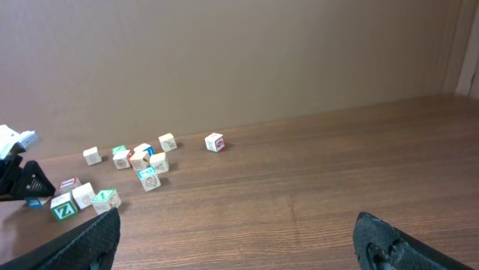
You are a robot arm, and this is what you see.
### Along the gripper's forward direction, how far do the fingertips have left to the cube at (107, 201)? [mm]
241mm

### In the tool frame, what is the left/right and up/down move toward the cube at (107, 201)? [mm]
214mm to the left, 192mm down

